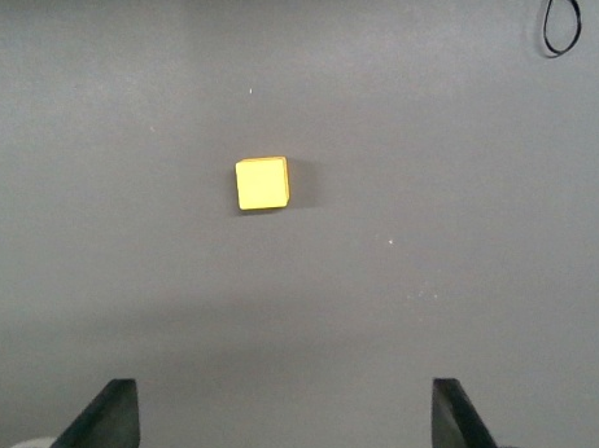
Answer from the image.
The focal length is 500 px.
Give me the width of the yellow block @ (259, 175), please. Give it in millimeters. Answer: About 53 mm, judging by the image.
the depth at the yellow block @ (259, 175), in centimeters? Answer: The yellow block @ (259, 175) sits about 53.9 cm away.
